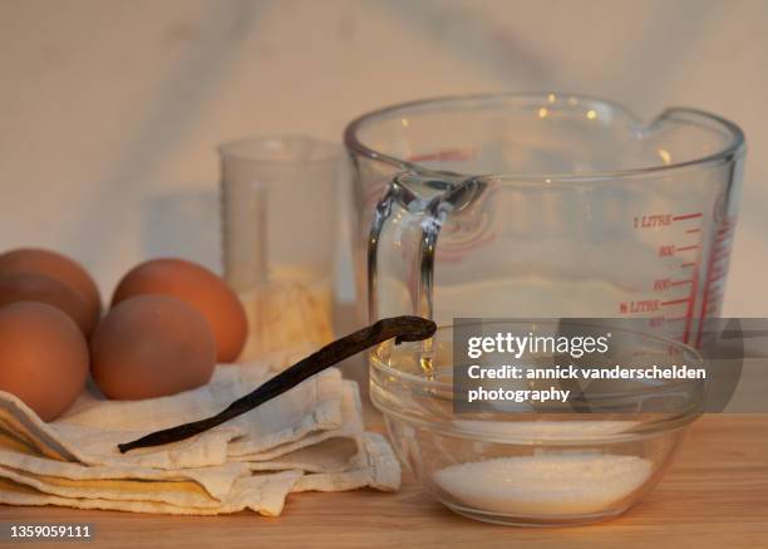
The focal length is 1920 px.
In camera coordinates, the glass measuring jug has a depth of 0.796 m.
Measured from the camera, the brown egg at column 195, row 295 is 0.843 m away.
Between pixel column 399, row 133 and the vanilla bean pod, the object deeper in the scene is pixel column 399, row 133.
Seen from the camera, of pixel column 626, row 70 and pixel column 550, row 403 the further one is pixel column 626, row 70.
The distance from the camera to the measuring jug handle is 0.705 m.
